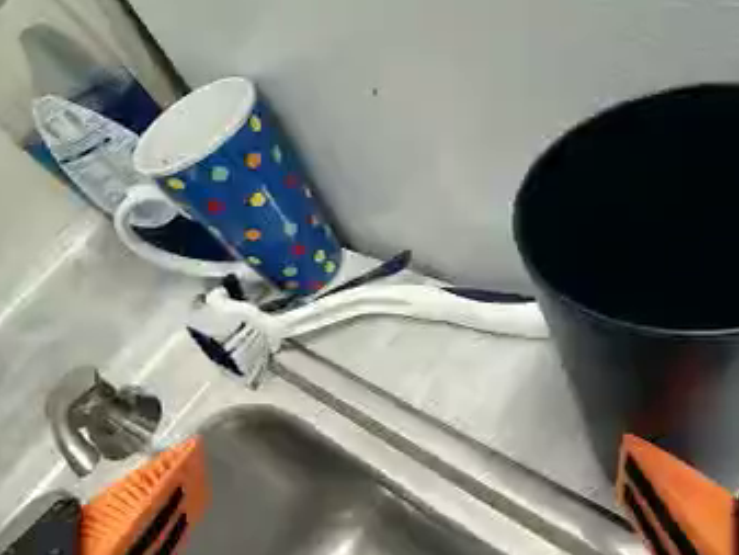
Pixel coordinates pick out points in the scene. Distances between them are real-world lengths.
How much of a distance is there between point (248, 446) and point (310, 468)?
5.5cm

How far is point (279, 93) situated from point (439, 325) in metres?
0.18

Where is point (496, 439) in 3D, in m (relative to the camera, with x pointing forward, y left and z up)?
(0.281, -0.071, -0.092)

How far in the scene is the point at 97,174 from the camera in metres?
0.38

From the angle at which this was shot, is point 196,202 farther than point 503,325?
Yes

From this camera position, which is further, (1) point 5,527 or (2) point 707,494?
(1) point 5,527

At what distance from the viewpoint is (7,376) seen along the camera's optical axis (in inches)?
16.42

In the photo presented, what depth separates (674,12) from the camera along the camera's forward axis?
167 mm

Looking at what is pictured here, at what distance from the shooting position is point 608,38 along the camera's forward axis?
185 millimetres

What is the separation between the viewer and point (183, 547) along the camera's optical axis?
1.285ft

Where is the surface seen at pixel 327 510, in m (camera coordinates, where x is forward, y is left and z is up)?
(0.461, 0.038, -0.213)

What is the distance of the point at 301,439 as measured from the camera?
36.8cm

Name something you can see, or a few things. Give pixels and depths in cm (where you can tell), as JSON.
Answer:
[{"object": "white brush", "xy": [422, 303], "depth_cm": 34.1}, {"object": "black cup", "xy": [685, 387]}, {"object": "dotted mug", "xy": [262, 202], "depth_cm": 35.1}, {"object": "clear bottle", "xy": [16, 51]}]

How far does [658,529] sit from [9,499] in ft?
1.52

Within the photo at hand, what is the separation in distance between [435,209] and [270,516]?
299mm

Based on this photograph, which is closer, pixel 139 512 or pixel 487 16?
pixel 139 512

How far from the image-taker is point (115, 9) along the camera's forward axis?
0.41 m

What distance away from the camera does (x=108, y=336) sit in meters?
0.46
